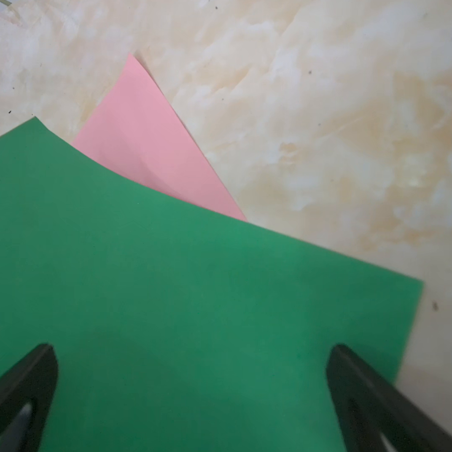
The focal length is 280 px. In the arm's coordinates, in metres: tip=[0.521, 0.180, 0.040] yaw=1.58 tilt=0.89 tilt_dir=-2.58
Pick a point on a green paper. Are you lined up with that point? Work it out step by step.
Green paper: pixel (236, 304)
Spot straight below the gripper: (218, 355)
Error right in the image ≈ 0.007 m
Error up in the image ≈ 0.017 m
Image right, in the arm's axes = (cos(yaw), sin(yaw)) = (cos(1.58), sin(1.58)) = (-0.009, 1.000)
Image up, in the arm's axes = (-sin(yaw), cos(yaw)) = (-1.000, -0.009)
Move = error right * image right + error up * image up = 0.007 * (-0.009, 1.000) + 0.017 * (-1.000, -0.009) = (-0.017, 0.007) m
Goal = tip + move = (0.521, 0.180) + (-0.017, 0.007) = (0.504, 0.187) m
Distance to move = sqrt((-0.017)^2 + 0.007^2) = 0.018 m
Lined up (within 0.02 m)? 0.018 < 0.02, so yes
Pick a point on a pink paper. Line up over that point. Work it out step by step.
Pink paper: pixel (135, 137)
Spot straight below the gripper: (218, 355)
Error right in the image ≈ -0.059 m
Error up in the image ≈ 0.105 m
Image right, in the arm's axes = (cos(yaw), sin(yaw)) = (cos(1.58), sin(1.58)) = (-0.009, 1.000)
Image up, in the arm's axes = (-sin(yaw), cos(yaw)) = (-1.000, -0.009)
Move = error right * image right + error up * image up = -0.059 * (-0.009, 1.000) + 0.105 * (-1.000, -0.009) = (-0.104, -0.060) m
Goal = tip + move = (0.521, 0.180) + (-0.104, -0.060) = (0.417, 0.120) m
Distance to move = sqrt((-0.104)^2 + (-0.060)^2) = 0.120 m
Already lined up (within 0.02 m)? 0.120 >= 0.02, so no
